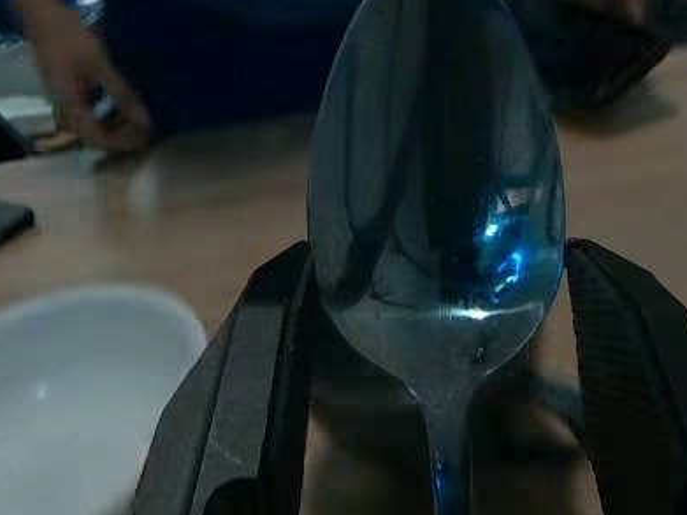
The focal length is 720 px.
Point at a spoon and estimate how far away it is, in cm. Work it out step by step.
Location: (413, 232)
Edges: (317, 280), (559, 280)
Size in the image = 559 - 317 = 242 px
True size ≈ 3.7 cm
Distance from the camera = focal length × true size / size in the image = 720 × 3.7 / 242 = 11.0 cm
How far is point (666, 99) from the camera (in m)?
0.444
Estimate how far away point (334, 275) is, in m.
0.107
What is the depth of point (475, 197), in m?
0.108
